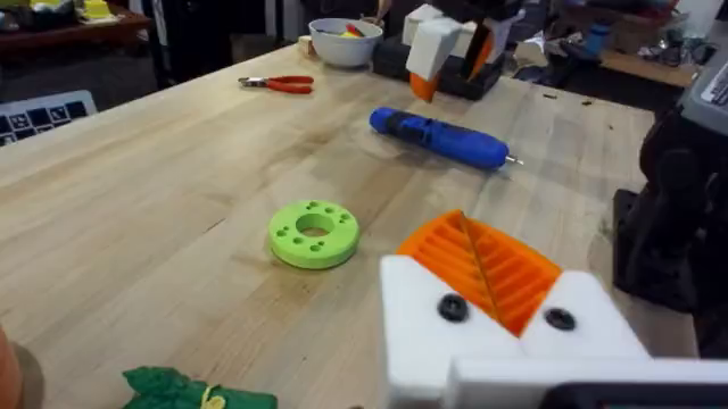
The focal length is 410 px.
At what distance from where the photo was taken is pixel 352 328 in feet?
1.122

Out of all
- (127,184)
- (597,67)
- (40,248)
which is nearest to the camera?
(40,248)

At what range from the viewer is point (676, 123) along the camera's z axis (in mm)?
356

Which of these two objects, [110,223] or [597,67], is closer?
[110,223]

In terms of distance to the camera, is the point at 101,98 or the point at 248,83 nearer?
the point at 248,83

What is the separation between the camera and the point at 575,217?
1.651 feet

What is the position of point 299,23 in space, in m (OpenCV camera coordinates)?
(-0.434, -1.324, 2.953)

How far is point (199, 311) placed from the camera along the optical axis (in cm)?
34.1

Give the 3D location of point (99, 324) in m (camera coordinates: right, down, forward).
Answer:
(-0.204, 0.090, 0.323)

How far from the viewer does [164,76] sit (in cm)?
267.2

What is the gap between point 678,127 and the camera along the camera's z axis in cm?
35.5

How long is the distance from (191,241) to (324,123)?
12.32 inches

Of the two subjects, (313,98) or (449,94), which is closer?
(313,98)

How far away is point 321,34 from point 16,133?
3.536 ft

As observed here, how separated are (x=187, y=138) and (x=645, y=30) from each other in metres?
1.745

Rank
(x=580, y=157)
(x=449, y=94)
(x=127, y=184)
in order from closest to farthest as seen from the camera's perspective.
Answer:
(x=127, y=184) < (x=580, y=157) < (x=449, y=94)

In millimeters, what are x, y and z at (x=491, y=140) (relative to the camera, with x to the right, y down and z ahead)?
(176, -92, 555)

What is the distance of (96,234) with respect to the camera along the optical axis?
0.403m

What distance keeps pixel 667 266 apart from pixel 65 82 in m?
3.574

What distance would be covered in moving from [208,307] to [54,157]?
32.7 centimetres

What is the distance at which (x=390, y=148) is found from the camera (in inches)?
23.70

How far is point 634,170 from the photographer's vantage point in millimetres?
613

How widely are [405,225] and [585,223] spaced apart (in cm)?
22.1
